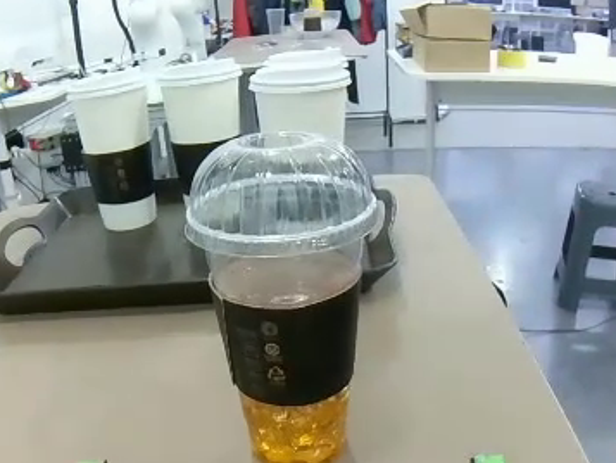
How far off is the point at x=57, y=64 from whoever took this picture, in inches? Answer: 93.3 in
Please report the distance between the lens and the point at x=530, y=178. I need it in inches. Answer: 137.5 in
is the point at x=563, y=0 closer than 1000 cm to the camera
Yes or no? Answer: Yes
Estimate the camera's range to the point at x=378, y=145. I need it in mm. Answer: 4272 mm
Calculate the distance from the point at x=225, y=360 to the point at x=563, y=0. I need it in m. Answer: 5.859 m
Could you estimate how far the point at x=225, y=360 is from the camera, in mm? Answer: 438 mm
